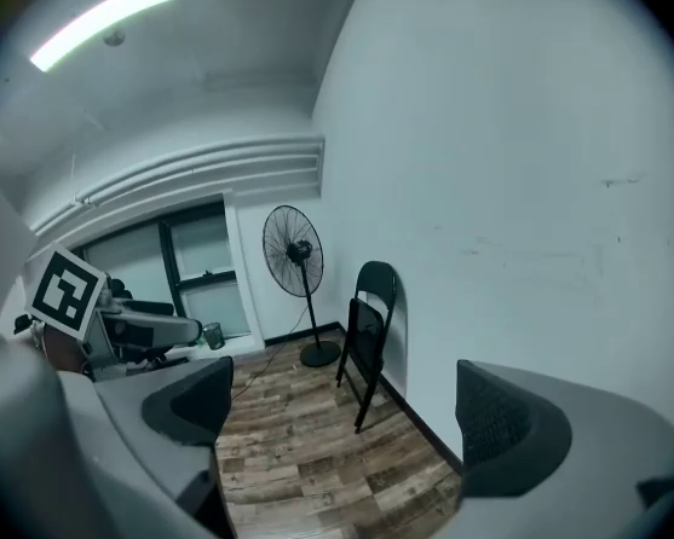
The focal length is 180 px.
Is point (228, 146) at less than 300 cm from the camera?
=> yes
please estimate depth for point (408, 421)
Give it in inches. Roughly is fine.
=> 34 in
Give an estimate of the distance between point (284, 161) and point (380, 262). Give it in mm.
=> 1647 mm
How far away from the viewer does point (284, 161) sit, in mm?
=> 1816 mm
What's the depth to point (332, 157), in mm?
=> 1421 mm
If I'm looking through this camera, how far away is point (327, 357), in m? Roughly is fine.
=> 1.61 m
